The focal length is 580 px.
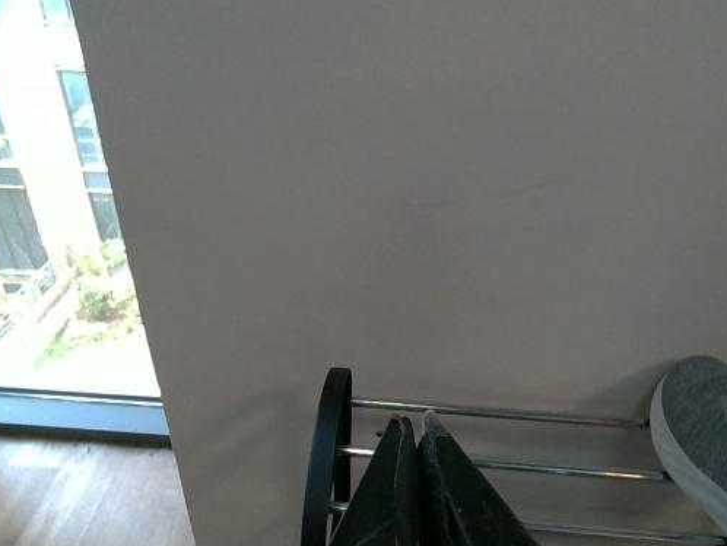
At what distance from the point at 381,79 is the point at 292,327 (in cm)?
22.9

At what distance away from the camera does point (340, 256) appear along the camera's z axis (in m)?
0.487

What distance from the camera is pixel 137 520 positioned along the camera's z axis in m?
1.000

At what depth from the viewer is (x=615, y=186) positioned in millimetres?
440

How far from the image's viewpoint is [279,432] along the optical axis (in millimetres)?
588

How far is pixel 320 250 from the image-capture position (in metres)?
0.486

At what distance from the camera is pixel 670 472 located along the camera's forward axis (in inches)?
17.08

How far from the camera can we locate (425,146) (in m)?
0.435

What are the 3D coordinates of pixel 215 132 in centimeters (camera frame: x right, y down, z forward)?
(-11.1, -10.5, 44.2)

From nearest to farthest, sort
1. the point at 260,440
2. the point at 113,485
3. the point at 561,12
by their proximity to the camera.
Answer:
the point at 561,12 < the point at 260,440 < the point at 113,485

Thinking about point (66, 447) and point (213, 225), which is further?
point (66, 447)

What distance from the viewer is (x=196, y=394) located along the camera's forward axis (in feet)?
1.880

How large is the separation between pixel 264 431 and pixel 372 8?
15.92 inches

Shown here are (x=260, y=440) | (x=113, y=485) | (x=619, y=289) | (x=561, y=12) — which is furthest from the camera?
(x=113, y=485)

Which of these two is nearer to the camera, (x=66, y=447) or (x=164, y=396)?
(x=164, y=396)

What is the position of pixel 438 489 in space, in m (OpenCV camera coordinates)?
(0.010, 0.029, 0.076)

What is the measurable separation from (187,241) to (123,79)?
0.436 ft

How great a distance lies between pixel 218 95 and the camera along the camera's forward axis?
0.428 metres

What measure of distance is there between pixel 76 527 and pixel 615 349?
94.6cm

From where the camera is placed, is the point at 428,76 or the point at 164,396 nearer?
the point at 428,76

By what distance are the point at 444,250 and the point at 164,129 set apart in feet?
0.774

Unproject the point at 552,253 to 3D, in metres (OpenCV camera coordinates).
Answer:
(0.151, -0.015, 0.470)

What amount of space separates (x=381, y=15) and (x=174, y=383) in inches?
15.10
